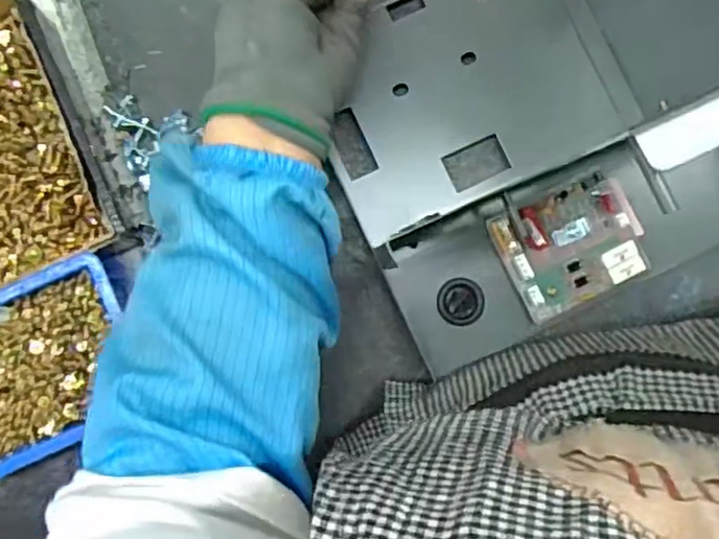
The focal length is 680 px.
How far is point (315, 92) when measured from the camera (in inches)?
13.81

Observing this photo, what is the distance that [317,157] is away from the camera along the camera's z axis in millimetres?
357

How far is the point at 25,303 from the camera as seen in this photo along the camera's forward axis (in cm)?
39.0

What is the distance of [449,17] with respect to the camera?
44.4cm

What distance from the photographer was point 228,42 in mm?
347

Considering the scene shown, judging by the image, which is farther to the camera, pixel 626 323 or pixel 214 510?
pixel 626 323

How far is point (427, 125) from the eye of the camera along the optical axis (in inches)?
17.36

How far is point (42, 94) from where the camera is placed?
1.379 feet

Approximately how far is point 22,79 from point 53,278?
0.13 meters

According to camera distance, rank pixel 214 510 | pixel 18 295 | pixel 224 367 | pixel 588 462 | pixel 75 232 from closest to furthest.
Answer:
pixel 588 462 → pixel 214 510 → pixel 224 367 → pixel 18 295 → pixel 75 232

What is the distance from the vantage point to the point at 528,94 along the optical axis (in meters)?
0.45

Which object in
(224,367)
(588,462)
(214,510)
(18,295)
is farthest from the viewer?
(18,295)

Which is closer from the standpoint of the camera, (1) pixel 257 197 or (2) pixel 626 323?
(1) pixel 257 197

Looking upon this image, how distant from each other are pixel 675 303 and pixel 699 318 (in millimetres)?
20

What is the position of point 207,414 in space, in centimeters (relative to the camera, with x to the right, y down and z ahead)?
(-6.8, 6.3, 31.0)

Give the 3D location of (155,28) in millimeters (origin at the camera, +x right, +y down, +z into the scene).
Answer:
(-140, -166, 448)

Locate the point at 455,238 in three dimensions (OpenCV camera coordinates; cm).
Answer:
(6.2, -2.2, 43.9)

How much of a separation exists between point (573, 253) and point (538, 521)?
0.28 meters

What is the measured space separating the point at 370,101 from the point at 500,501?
0.992 feet

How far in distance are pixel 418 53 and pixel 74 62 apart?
231 millimetres

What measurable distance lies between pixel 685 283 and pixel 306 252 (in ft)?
0.89

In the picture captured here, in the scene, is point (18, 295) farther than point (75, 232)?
No

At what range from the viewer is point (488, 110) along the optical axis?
0.44 metres
